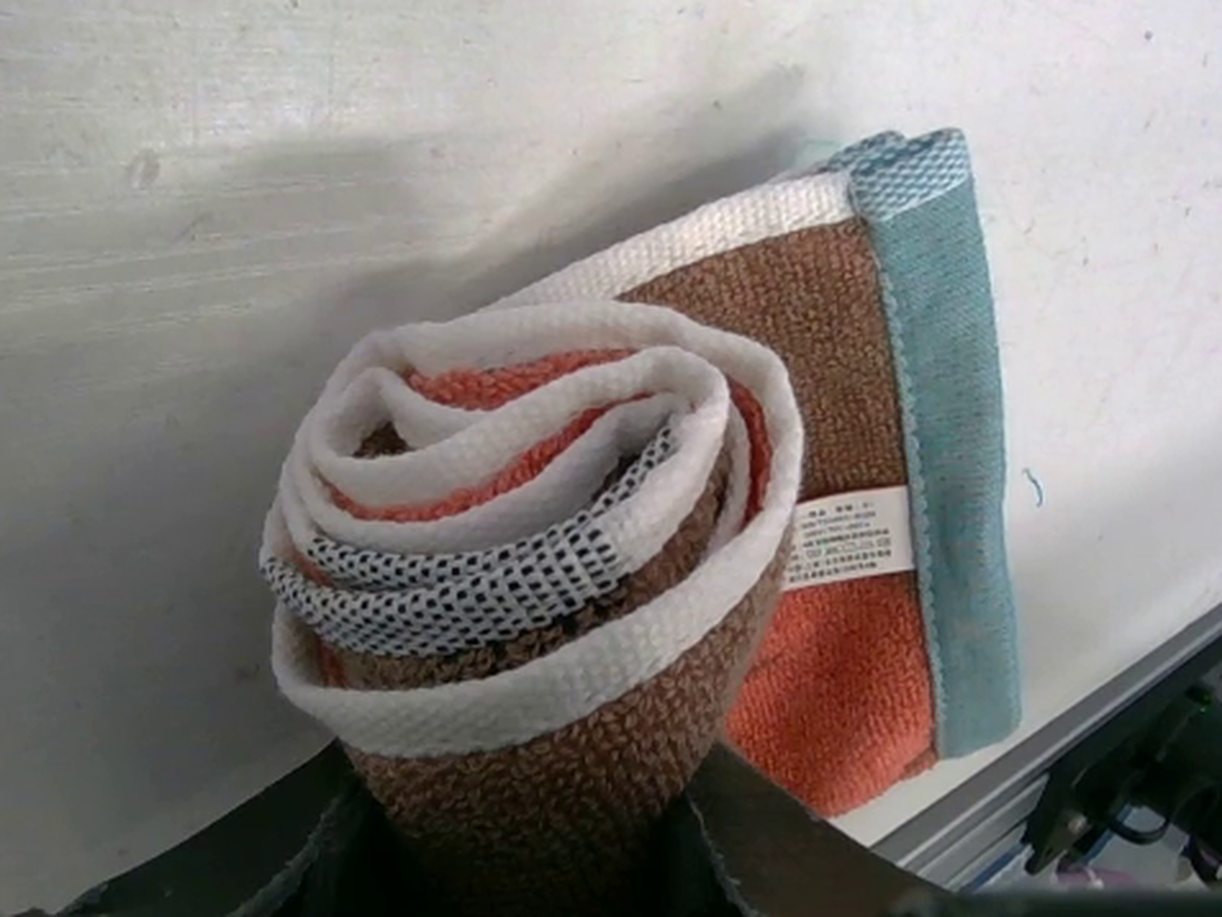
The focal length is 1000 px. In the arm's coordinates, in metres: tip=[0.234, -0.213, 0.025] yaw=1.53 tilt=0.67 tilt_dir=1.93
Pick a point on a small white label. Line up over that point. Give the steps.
Small white label: at (851, 538)
Where the gripper would land: (480, 612)
Offset right in the image ~ 0.048 m
Offset up in the image ~ 0.014 m
Image right, in the arm's axes = (cos(yaw), sin(yaw)) = (cos(1.53), sin(1.53)) = (0.041, 0.999)
Image up, in the arm's axes = (-sin(yaw), cos(yaw)) = (-0.999, 0.041)
Move = offset right * image right + offset up * image up = 0.048 * (0.041, 0.999) + 0.014 * (-0.999, 0.041) = (-0.012, 0.049) m
Goal = tip + move = (0.234, -0.213) + (-0.012, 0.049) = (0.222, -0.164) m
Distance to move = sqrt((-0.012)**2 + 0.049**2) = 0.050 m
Already lined up (within 0.02 m)? 0.050 >= 0.02, so no
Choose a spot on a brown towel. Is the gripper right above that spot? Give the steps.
Brown towel: at (530, 553)
Where the gripper would land: (480, 612)
Offset right in the image ~ -0.020 m, after correcting for the viewing angle (in raw pixels, the point is right of the landing spot)
Offset up in the image ~ 0.049 m
Image right, in the arm's axes = (cos(yaw), sin(yaw)) = (cos(1.53), sin(1.53)) = (0.041, 0.999)
Image up, in the arm's axes = (-sin(yaw), cos(yaw)) = (-0.999, 0.041)
Move = offset right * image right + offset up * image up = -0.020 * (0.041, 0.999) + 0.049 * (-0.999, 0.041) = (-0.050, -0.018) m
Goal = tip + move = (0.234, -0.213) + (-0.050, -0.018) = (0.184, -0.231) m
Distance to move = sqrt((-0.050)**2 + (-0.018)**2) = 0.053 m
Lined up (within 0.02 m)? 0.053 >= 0.02, so no
